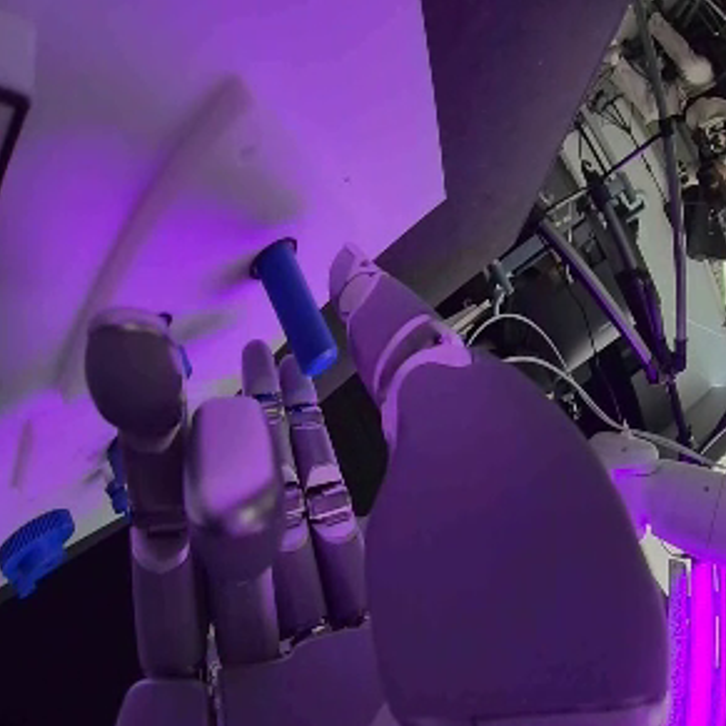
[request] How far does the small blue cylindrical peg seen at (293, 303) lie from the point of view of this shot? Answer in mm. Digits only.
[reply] 118
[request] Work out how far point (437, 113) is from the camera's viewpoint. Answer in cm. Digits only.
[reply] 13.0
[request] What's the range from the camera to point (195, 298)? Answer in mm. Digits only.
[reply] 117
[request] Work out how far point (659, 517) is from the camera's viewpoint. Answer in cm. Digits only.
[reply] 29.3
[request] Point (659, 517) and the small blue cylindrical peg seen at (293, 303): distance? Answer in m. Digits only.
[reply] 0.454
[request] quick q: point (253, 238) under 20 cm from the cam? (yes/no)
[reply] yes
